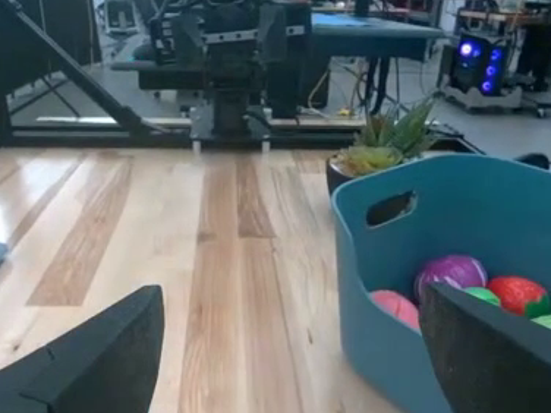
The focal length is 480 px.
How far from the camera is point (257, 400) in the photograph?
30.2 cm

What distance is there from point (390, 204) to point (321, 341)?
119 millimetres

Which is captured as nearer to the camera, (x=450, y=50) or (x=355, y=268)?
(x=355, y=268)

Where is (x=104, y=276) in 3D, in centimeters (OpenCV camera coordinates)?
(-15.4, 6.3, 41.8)

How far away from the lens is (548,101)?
15.008ft

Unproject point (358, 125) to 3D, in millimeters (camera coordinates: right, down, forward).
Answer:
(140, -138, 826)

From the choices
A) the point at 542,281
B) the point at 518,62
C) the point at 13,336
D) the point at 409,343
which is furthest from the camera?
the point at 518,62

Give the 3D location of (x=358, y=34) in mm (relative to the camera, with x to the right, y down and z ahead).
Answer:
(192, -404, 1139)

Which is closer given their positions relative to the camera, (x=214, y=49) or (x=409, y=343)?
(x=409, y=343)

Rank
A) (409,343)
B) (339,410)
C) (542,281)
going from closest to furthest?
1. (409,343)
2. (339,410)
3. (542,281)

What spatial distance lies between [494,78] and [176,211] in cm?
474.8

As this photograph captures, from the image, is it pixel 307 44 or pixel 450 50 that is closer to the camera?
pixel 307 44

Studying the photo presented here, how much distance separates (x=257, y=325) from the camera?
1.215 feet

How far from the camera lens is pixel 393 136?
1.743ft

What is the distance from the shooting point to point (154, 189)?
0.598 metres

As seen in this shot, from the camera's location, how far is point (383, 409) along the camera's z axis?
0.993 feet

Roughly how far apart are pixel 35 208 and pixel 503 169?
1.577 feet

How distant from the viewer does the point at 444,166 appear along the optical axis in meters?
0.384

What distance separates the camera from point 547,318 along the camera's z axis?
0.326 meters

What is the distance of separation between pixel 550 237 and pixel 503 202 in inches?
1.64

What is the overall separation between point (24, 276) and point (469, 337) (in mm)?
417

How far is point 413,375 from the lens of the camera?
272 millimetres

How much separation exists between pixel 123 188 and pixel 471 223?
40.8 centimetres
